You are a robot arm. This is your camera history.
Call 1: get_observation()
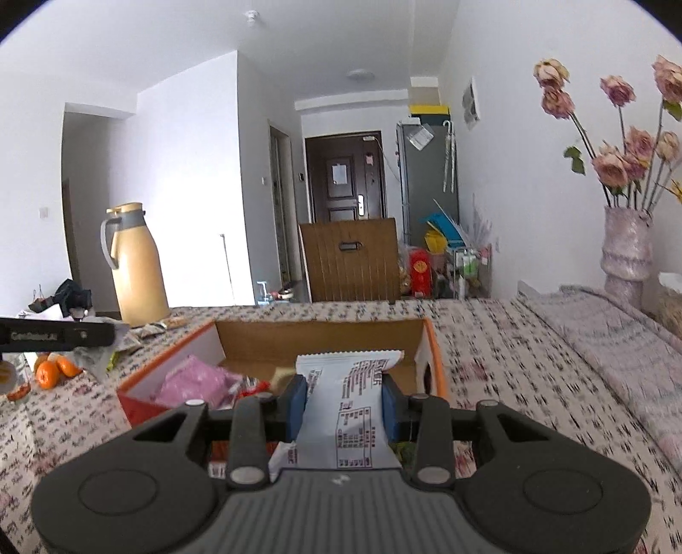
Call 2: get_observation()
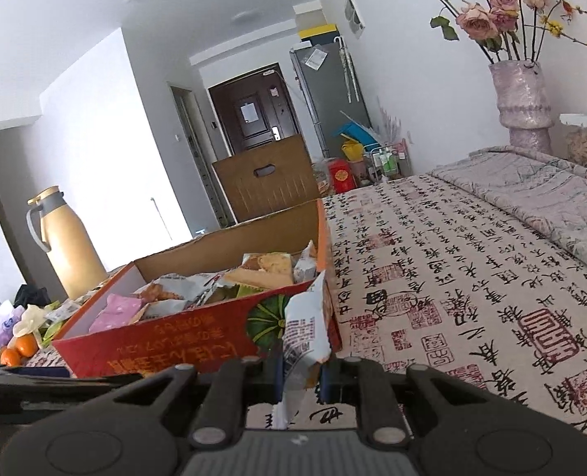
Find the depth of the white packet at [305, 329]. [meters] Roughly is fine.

Around 0.1 m.

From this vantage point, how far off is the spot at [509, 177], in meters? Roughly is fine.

The spot at [509, 177] sits about 0.5 m away.

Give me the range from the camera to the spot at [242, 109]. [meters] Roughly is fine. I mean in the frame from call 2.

Roughly 4.5 m.

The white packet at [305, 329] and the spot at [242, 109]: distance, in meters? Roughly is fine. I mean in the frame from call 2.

I get 4.9 m.

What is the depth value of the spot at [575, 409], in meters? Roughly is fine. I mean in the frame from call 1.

Close to 0.3 m.

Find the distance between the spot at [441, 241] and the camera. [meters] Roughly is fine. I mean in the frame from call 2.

The camera is 0.3 m from the spot at [441, 241].

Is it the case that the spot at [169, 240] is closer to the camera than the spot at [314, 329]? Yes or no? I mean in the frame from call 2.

No.

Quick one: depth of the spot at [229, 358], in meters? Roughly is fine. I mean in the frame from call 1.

0.5 m or so.

